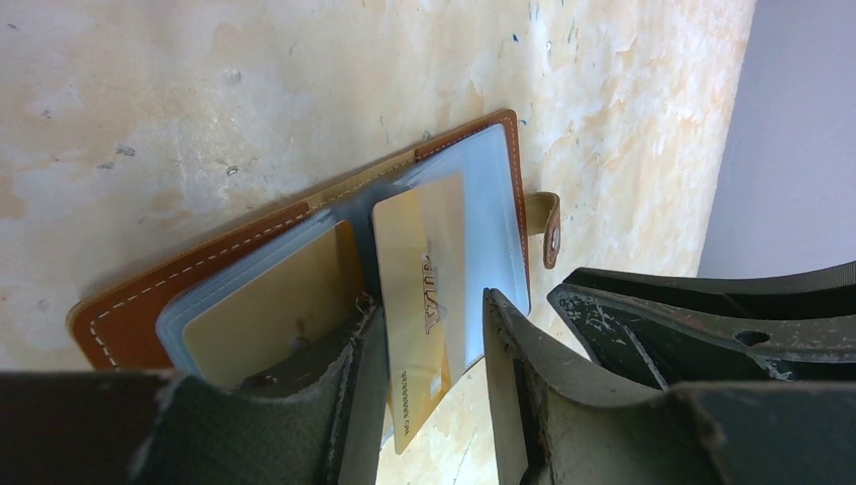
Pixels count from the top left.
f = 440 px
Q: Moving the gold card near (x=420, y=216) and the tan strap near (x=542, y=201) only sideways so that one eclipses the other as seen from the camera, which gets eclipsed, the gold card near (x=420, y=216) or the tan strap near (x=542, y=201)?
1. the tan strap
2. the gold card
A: 1. the tan strap
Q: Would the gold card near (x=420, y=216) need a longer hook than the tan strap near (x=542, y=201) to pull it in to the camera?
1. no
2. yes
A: 1. no
